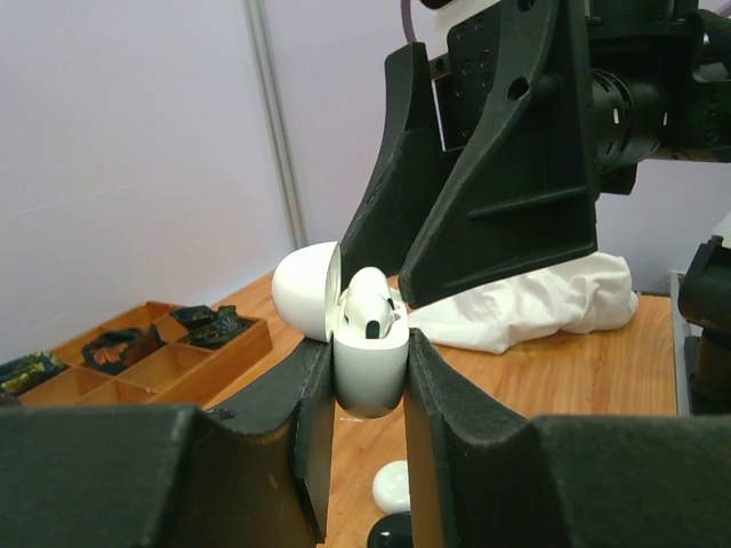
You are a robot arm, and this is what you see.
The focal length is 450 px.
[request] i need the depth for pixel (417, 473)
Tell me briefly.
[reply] 9.0 centimeters or so.
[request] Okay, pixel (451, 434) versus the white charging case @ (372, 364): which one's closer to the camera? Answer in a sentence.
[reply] I'd say pixel (451, 434).
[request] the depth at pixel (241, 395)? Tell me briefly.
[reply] Maybe 8.5 centimeters.
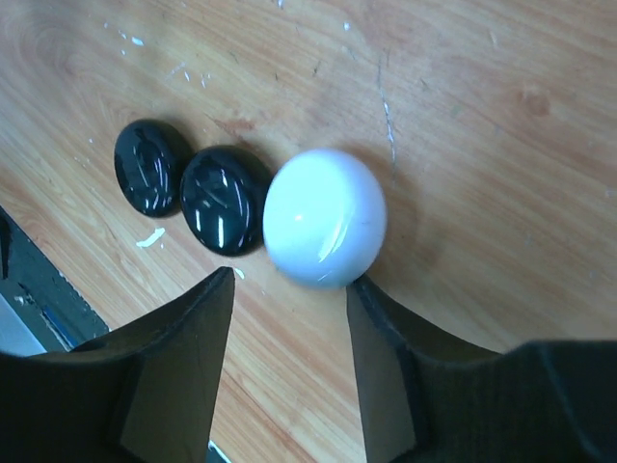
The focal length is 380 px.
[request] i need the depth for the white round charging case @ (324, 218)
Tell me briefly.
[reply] 11.8 centimeters or so.
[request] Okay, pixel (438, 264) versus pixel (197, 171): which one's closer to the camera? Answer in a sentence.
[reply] I'd say pixel (438, 264).
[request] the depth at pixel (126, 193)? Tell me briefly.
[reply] Maybe 18.6 centimeters.
